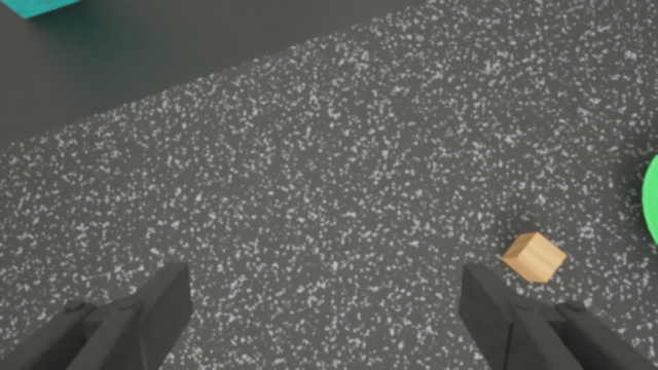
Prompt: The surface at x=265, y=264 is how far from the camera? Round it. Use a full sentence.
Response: Looking through the camera, the surface at x=265, y=264 is about 0.34 m away.

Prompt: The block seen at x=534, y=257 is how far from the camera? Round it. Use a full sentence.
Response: Looking through the camera, the block seen at x=534, y=257 is about 0.31 m away.

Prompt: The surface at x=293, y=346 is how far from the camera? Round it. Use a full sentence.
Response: Looking through the camera, the surface at x=293, y=346 is about 0.33 m away.

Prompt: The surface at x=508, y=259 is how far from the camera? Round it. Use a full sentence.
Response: Looking through the camera, the surface at x=508, y=259 is about 0.33 m away.

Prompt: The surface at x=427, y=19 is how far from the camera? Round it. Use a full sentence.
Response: Looking through the camera, the surface at x=427, y=19 is about 0.40 m away.

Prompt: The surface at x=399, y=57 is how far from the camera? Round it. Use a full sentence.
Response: Looking through the camera, the surface at x=399, y=57 is about 0.39 m away.

